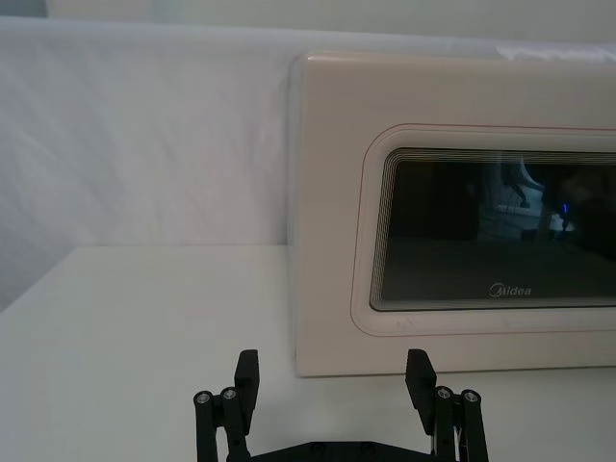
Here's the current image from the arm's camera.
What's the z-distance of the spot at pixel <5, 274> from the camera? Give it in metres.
0.548m
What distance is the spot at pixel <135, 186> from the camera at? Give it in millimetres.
529mm
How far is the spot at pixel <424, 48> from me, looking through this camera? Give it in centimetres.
49.2cm
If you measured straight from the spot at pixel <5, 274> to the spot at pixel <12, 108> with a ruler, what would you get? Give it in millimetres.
242mm
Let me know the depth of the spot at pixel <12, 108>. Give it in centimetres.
46.6cm
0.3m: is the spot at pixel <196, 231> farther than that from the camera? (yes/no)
yes
